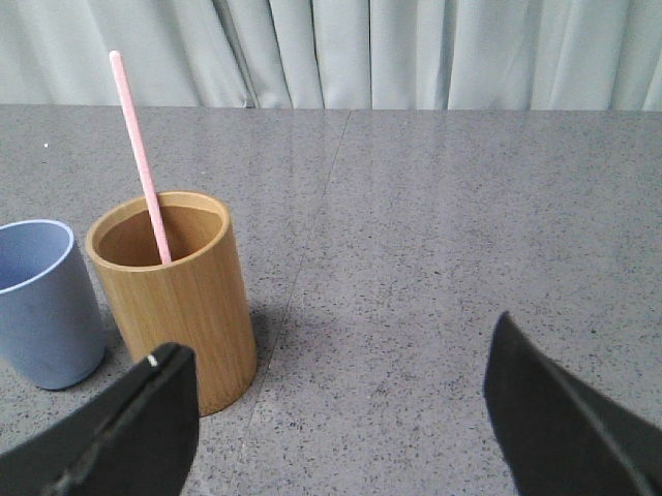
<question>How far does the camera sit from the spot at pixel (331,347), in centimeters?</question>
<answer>38.6cm from the camera.</answer>
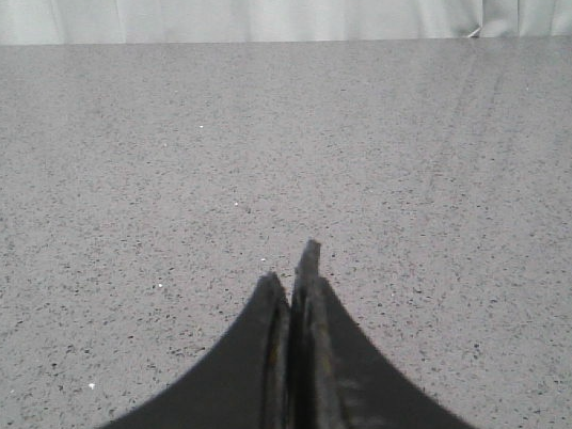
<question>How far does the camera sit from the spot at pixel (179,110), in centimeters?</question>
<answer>57.9cm from the camera.</answer>
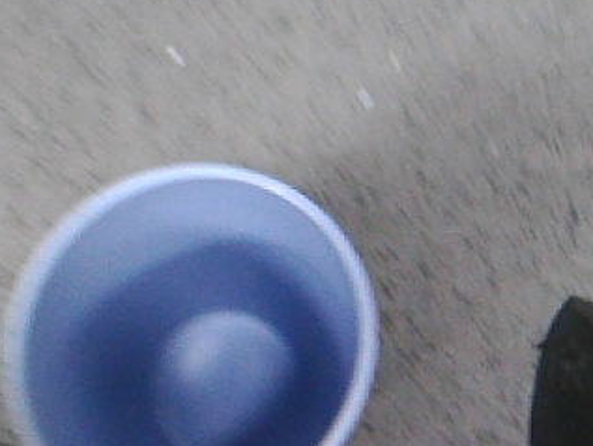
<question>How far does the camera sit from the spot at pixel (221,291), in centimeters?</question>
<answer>28.6cm from the camera.</answer>
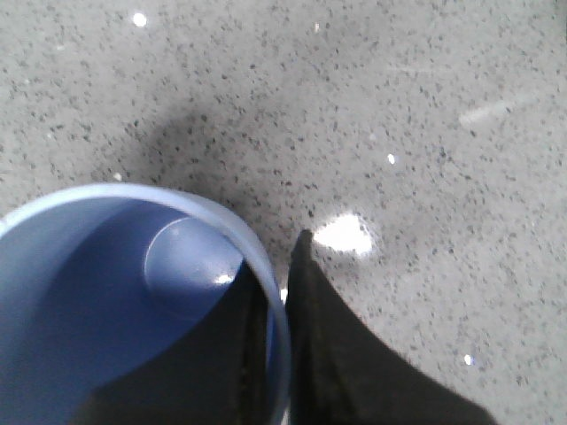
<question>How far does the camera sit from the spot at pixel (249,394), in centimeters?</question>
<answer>6.7cm from the camera.</answer>
